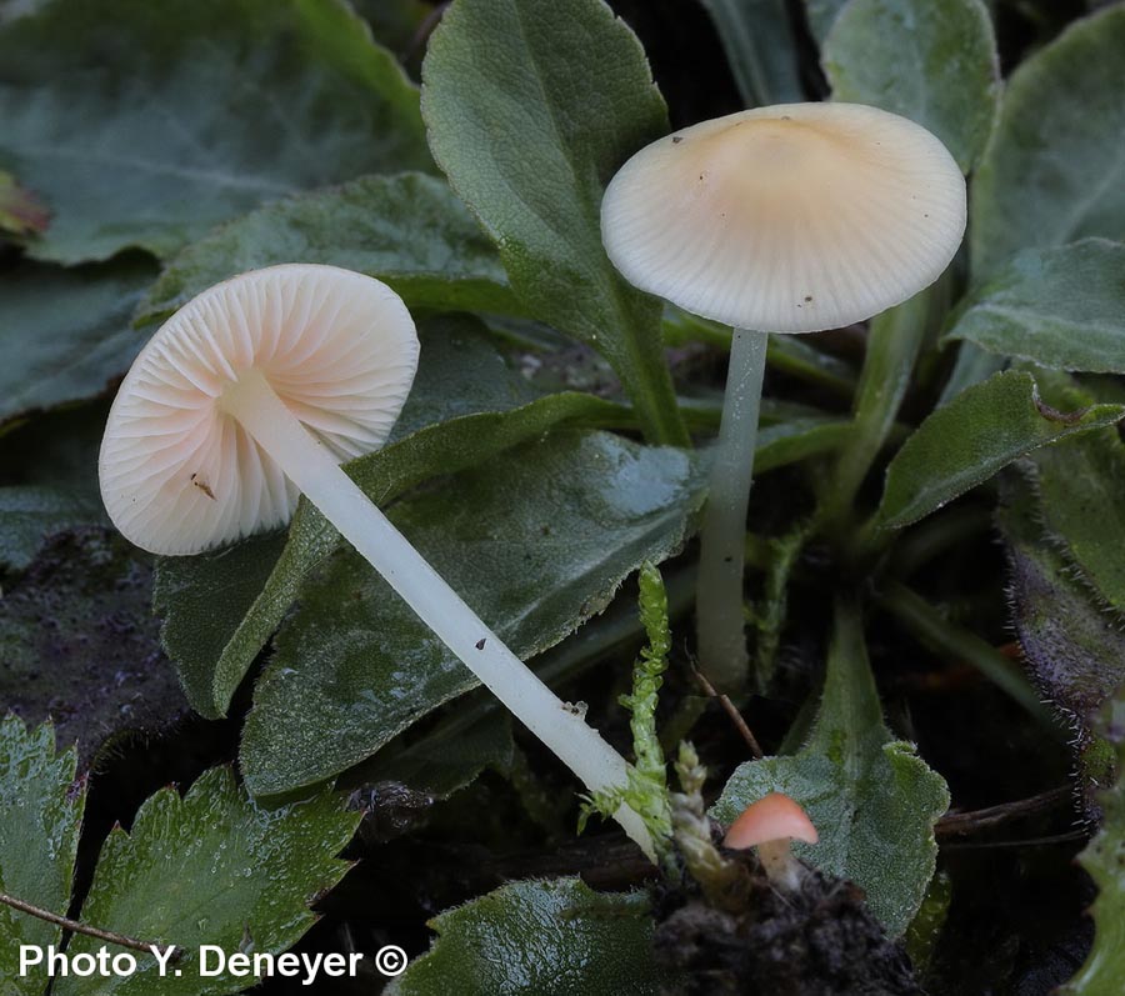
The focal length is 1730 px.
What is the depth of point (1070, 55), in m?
0.085
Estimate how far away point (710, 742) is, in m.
0.074
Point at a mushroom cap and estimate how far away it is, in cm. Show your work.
Location: (786, 215)
Opposite edges: (601, 228), (964, 205)
Size in pixels = sqrt((964 - 601)^2 + (228 - 205)^2) = 364 px
Physical size: about 1.3 cm
Distance = focal length * physical size / size in pixels = 1730 * 1.3 / 364 = 6.2 cm
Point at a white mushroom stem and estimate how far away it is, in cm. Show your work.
Location: (428, 592)
Opposite edges: (233, 386), (653, 855)
Size in pixels = sqrt((653 - 233)^2 + (855 - 386)^2) = 630 px
Physical size: about 2.3 cm
Distance = focal length * physical size / size in pixels = 1730 * 2.3 / 630 = 6.3 cm
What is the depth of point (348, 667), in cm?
6.6
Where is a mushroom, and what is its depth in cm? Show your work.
Location: (289, 439)
Opposite edges: (169, 319), (649, 854)
Size in pixels = sqrt((649 - 169)^2 + (854 - 319)^2) = 719 px
Physical size: about 2.7 cm
Distance = focal length * physical size / size in pixels = 1730 * 2.7 / 719 = 6.5 cm
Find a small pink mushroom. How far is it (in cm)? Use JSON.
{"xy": [774, 836], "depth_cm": 5.5}
